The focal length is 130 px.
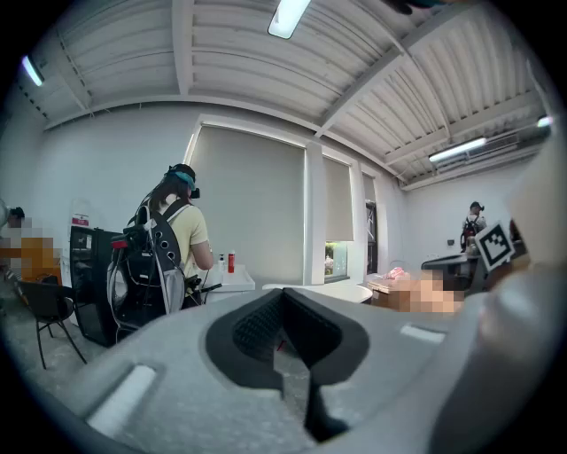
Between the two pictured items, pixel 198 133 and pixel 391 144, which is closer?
pixel 198 133

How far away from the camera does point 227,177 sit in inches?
57.23

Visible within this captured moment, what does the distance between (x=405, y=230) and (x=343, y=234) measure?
224.7 centimetres

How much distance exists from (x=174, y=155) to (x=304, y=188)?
1664 mm

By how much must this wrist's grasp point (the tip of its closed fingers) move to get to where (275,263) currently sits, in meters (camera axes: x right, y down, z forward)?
(-0.091, 0.441, 1.461)

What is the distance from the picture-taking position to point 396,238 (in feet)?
8.075

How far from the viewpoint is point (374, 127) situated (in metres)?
1.652

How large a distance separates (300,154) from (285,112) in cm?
65.5

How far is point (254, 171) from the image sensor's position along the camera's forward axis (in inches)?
62.88

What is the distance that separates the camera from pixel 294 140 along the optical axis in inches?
71.05

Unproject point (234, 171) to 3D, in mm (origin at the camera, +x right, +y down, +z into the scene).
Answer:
(-580, -613, 1493)

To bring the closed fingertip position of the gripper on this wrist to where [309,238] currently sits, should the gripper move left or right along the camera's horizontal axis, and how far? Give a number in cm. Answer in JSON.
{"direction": "right", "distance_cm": 33.6}

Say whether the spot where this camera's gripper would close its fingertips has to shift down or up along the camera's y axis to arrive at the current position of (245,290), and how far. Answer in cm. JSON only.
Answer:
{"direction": "down", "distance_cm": 39.2}

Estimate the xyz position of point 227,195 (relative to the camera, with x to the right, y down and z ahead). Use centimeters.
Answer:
(-62.9, -30.9, 143.5)

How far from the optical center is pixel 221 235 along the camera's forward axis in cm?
136.7

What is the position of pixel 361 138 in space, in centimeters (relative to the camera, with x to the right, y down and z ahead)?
(141.8, -151.0, 196.9)

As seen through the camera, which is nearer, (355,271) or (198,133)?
(198,133)

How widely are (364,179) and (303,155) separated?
1.537 m

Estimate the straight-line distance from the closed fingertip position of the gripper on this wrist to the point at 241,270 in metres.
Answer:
1.252

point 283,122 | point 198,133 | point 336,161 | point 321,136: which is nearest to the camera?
point 198,133

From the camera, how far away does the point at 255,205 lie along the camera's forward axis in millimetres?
1555

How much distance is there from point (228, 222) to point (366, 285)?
7.017 ft

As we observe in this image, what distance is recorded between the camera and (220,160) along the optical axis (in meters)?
1.437

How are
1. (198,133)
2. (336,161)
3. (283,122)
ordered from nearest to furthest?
(198,133) → (283,122) → (336,161)

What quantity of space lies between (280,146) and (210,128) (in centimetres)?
99.7

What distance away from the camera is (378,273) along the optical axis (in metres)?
2.366

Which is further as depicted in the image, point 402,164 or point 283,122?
point 402,164
